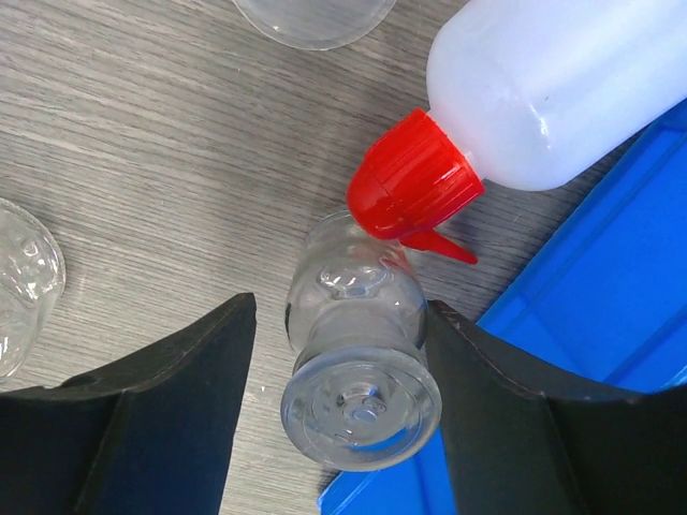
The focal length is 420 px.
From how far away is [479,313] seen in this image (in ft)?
0.63

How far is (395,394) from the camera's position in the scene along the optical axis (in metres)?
0.10

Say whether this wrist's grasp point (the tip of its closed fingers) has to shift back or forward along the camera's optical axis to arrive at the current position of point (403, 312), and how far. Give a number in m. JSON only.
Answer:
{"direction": "back", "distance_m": 0.029}

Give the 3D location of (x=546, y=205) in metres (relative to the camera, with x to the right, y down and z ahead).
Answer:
(0.082, -0.021, 0.171)

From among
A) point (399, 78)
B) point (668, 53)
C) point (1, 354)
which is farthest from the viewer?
point (1, 354)

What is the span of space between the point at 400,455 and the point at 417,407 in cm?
1.5

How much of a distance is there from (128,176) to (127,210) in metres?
0.01

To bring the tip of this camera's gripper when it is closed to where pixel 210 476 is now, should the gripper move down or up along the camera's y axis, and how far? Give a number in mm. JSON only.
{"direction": "down", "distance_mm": 35}

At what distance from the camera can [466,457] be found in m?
0.09

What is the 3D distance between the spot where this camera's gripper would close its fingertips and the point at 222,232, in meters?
0.06

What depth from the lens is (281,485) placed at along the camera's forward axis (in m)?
0.24

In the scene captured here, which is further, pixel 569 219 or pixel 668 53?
pixel 569 219

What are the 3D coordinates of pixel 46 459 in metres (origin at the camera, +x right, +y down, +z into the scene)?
(-0.036, 0.024, 0.050)

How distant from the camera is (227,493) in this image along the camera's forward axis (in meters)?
0.24

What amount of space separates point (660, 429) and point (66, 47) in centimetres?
18.8

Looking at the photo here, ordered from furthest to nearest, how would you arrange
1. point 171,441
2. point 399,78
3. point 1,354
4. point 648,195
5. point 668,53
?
point 1,354 > point 399,78 > point 648,195 > point 668,53 > point 171,441

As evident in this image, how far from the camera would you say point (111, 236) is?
0.570 ft

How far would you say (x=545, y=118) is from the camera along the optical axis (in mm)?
108

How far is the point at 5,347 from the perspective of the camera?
18.5cm

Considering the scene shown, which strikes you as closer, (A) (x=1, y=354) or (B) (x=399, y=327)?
(B) (x=399, y=327)

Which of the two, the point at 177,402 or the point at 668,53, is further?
the point at 668,53

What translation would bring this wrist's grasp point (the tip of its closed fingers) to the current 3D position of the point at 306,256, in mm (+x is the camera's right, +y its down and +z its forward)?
(-11, -18, 1)

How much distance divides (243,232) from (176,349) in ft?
0.28

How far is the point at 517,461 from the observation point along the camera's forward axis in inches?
2.65

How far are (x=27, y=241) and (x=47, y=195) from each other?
0.071ft

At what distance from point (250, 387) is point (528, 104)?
0.568ft

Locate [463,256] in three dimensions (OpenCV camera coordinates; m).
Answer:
(0.048, 0.000, 0.171)
